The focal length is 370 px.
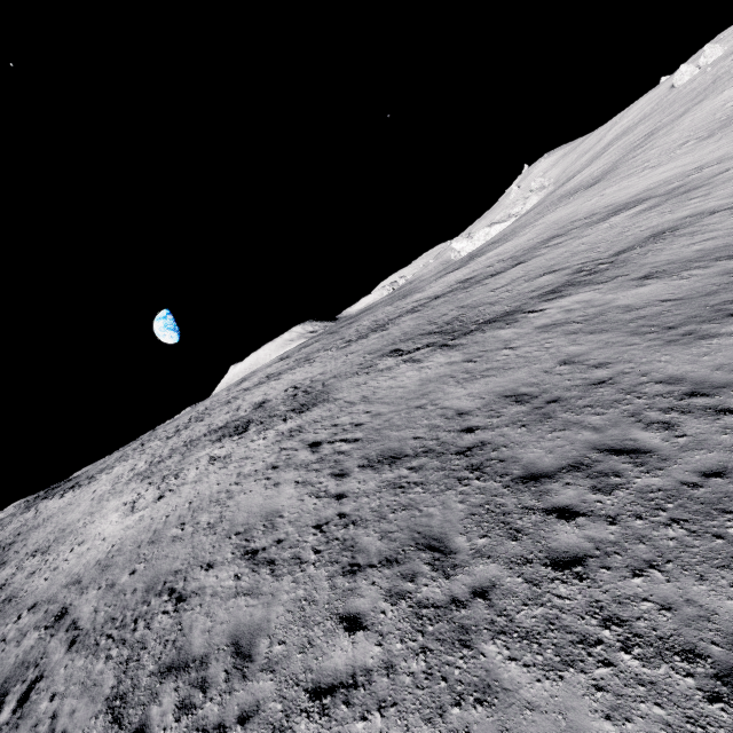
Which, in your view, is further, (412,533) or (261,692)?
(412,533)

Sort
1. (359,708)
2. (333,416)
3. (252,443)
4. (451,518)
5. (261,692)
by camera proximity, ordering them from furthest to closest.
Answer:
(252,443)
(333,416)
(451,518)
(261,692)
(359,708)

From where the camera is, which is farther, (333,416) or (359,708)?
(333,416)

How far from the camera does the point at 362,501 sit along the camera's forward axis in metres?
9.59

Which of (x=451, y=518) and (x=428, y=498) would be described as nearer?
(x=451, y=518)

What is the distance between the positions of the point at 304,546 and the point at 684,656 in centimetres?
717

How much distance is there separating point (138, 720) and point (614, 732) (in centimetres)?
767

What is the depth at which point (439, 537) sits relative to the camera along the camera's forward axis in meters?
7.19

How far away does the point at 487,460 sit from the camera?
875 cm

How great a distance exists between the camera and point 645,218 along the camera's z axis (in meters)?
24.2

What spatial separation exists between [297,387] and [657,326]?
924 inches

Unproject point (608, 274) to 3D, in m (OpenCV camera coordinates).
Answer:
(11.78, -4.48, 17.83)

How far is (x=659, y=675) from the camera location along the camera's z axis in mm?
3945

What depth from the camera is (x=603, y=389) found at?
9.31 meters

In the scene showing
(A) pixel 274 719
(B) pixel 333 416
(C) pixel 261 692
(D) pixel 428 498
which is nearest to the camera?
(A) pixel 274 719

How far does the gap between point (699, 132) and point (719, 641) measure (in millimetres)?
51871

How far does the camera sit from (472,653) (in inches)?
196

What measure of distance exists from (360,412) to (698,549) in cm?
1211

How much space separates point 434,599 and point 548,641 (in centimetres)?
179

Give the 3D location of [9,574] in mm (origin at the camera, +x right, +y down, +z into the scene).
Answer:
(-22785, 13276, 23406)

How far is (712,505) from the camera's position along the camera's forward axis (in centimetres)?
536

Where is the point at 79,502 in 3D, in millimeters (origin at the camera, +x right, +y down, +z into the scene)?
(-29453, 13933, 37625)

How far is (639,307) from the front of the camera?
12898 mm
